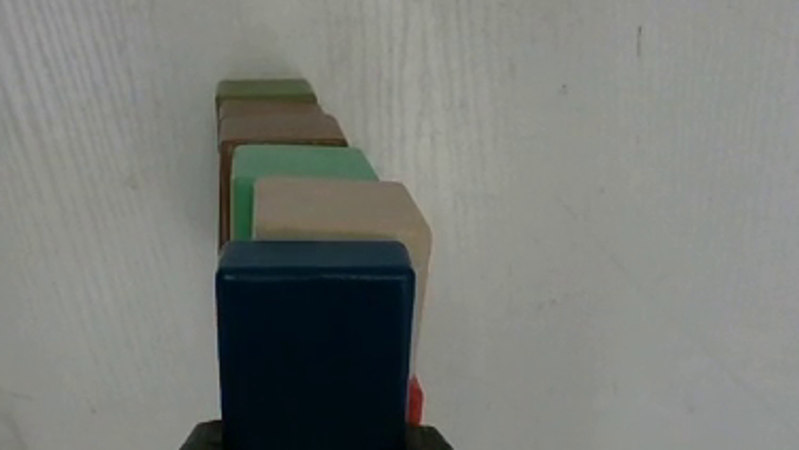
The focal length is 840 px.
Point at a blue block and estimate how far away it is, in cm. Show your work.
Location: (312, 316)
Opposite edges: (222, 410), (405, 410)
Apparent span = 405 - 222 = 183 px
Actual span ≈ 2.8 cm
Distance from the camera = focal length * actual span / apparent span = 840 * 2.8 / 183 = 12.9 cm
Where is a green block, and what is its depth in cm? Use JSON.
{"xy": [261, 158], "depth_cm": 17.5}
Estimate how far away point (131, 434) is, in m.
0.32
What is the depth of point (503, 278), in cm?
30.9
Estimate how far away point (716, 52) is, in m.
0.28
